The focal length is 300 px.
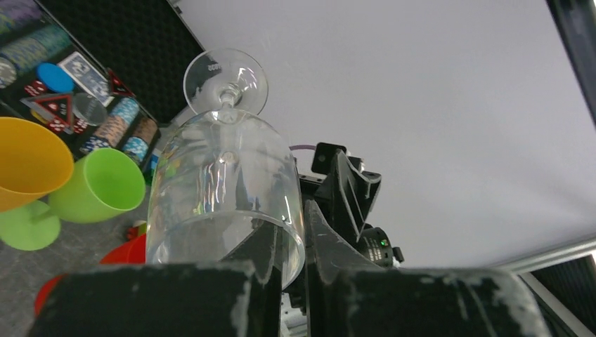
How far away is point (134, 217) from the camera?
576 mm

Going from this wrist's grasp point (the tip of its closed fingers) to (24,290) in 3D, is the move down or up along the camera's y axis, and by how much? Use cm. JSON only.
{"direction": "down", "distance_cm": 13.4}

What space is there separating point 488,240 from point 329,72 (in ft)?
1.962

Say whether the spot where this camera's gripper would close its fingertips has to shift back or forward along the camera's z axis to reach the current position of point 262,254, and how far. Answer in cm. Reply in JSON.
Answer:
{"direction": "back", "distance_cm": 6.6}

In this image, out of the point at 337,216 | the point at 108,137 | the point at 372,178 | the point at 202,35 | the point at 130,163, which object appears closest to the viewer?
the point at 337,216

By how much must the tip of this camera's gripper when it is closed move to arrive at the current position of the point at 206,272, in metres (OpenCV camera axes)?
(-0.009, -0.007, -0.116)

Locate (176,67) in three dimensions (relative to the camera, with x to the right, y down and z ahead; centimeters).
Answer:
(-28.7, -23.1, 68.5)

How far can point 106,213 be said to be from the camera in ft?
1.174

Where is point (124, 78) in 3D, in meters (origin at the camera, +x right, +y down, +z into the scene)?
(-0.366, -0.187, 0.618)

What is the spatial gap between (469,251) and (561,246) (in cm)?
21.0

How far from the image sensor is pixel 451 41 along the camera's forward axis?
712mm

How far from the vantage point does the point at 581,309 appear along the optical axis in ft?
11.841

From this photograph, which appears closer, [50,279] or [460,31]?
[50,279]

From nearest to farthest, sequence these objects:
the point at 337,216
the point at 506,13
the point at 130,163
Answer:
the point at 337,216 → the point at 130,163 → the point at 506,13

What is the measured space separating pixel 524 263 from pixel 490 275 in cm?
92.8

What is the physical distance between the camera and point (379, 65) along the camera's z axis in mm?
754

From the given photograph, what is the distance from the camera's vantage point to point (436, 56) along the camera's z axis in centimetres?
72.4

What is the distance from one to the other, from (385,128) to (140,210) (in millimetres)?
592

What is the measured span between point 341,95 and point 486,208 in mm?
467

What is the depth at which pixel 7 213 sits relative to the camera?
392 millimetres

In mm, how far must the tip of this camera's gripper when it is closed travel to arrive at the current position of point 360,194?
155

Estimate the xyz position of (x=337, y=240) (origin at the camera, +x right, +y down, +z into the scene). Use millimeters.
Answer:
(11, 22, 95)

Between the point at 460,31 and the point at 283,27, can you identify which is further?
the point at 283,27

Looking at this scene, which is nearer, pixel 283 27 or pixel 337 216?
pixel 337 216

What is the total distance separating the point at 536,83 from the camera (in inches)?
27.21

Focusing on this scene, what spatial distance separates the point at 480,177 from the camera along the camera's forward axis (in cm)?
75.3

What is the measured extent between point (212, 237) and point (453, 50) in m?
0.769
